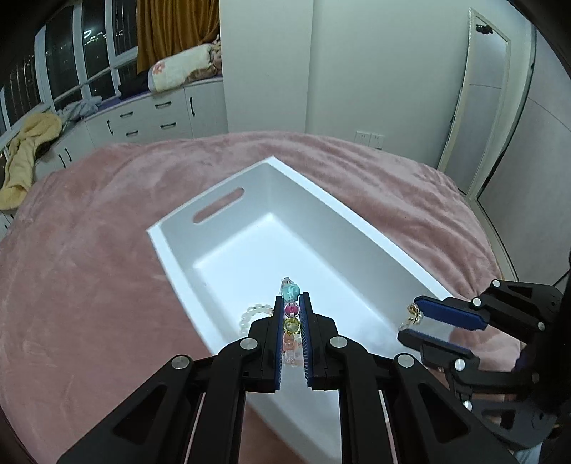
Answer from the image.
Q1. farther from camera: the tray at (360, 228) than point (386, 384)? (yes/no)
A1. Yes

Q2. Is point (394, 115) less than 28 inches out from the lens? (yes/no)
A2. No

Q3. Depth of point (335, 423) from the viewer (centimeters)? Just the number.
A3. 17.4

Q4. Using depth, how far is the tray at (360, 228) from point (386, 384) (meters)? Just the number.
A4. 0.158

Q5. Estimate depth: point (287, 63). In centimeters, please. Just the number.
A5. 67.8

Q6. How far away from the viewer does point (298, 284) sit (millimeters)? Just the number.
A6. 277

